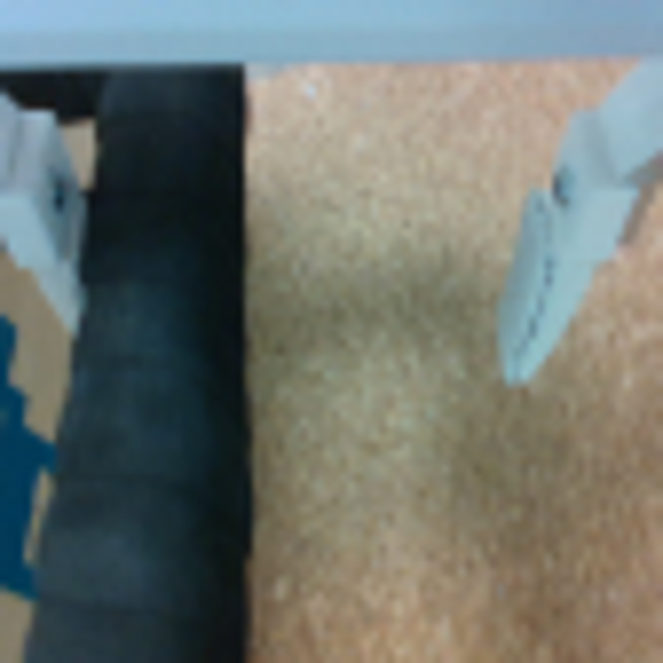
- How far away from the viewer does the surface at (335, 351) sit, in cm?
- Approximately 31.4 centimeters.
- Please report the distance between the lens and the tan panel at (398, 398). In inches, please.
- I'd say 11.6 inches.
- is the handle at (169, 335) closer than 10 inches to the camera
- yes
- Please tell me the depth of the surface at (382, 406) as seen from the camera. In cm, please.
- Maybe 29.5 centimeters.
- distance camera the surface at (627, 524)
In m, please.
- 0.247 meters.
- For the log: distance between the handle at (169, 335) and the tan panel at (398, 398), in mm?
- 169 millimeters or so.
